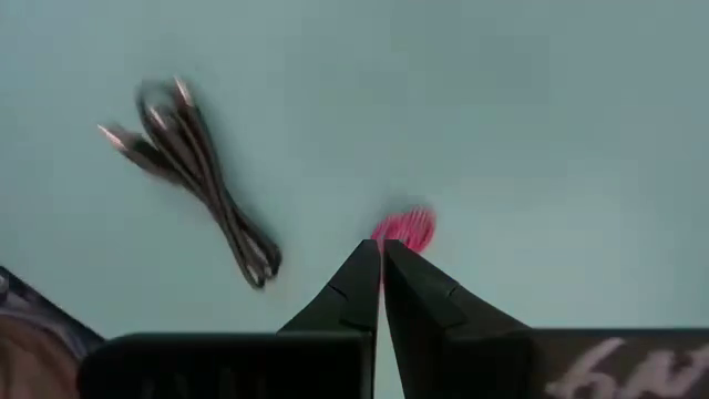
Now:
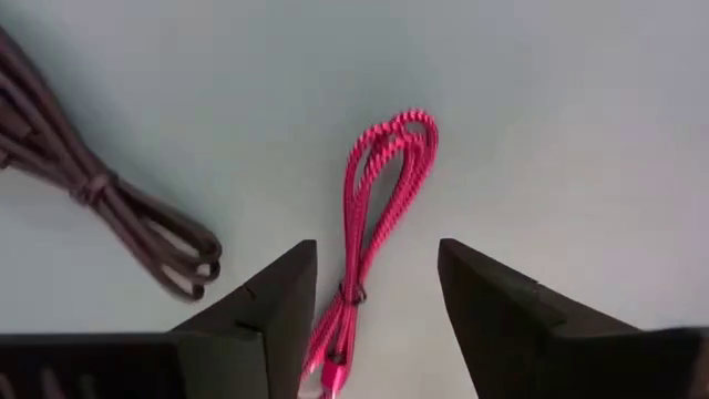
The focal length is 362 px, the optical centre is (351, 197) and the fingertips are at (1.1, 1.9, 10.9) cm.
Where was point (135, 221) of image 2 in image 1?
[238, 234]
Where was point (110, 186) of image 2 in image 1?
[231, 212]
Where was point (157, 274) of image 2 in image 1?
[245, 270]
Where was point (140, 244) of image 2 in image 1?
[238, 249]
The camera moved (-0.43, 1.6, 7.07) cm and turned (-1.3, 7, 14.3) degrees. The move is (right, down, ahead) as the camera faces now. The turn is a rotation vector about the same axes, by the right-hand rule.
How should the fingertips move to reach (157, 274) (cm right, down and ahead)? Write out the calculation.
Match in image 1: (245, 270)
Lens distortion: small
Corrected for the turn = (245, 270) rotated by (1.3, -7, -14.3) degrees = (218, 295)
Disparity in x = 218 - 157 = 61 px
Pixels from centre = 218 - 351 = -133 px
Depth = (focal length × move right - pixels from centre × move ahead) / disparity = (362 × (-0.43) - (-133) × 7.07) / 61 = (-155.66 - (-940.31)) / 61 = 784.65 / 61 = 12.9 cm
Right of the camera = (x - centre x) × depth / focal length = (157 - 351) × 12.9 / 362 = -6.9 cm
Down from the camera = (y - centre y) × depth / focal length = (274 - 197) × 12.9 / 362 = 2.7 cm
Offset = (right, down, depth) - fingertips = (-6.9, 2.7, 12.9) - (1.1, 1.9, 10.9) = (-8.0, 0.8, 2.0) cm
Between the fingers? no
